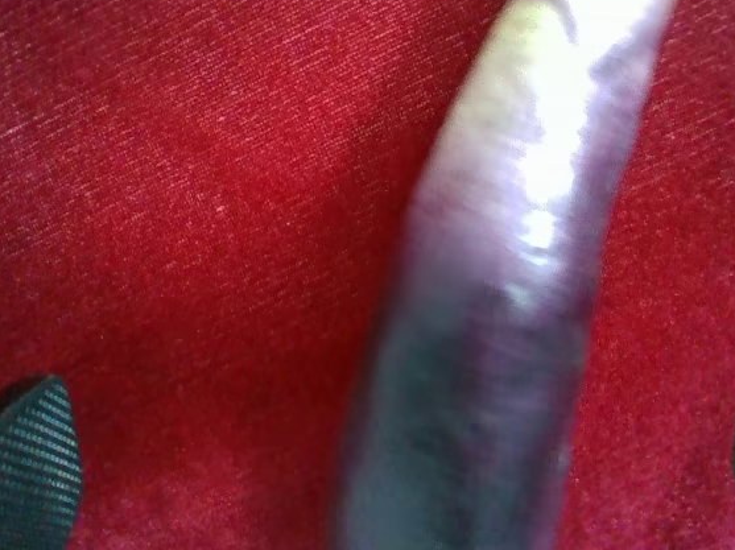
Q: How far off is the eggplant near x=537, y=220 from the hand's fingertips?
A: 2.1in.
